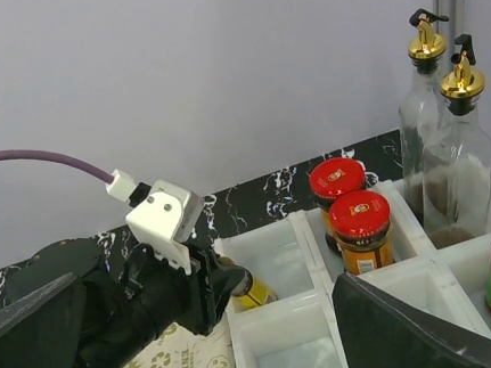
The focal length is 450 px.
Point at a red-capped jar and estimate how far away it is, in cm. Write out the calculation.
Position in the image: (360, 213)
Edges: (353, 193), (377, 268)
Size in the image = sqrt((377 - 353)**2 + (268 - 193)**2) = 79 px
Real size ~ 9.3 cm
Distance = focal length * real size / size in the image = 450 * 9.3 / 79 = 53.0 cm
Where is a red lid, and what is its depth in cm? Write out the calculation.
Position in the image: (335, 177)
Edges: (311, 187), (361, 167)
Size in the image = sqrt((361 - 311)**2 + (187 - 167)**2) = 54 px
Real size ~ 6.4 cm
Distance = focal length * real size / size in the image = 450 * 6.4 / 54 = 53.3 cm
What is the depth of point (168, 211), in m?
0.354
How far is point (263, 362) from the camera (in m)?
0.568
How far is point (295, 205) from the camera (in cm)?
73.5
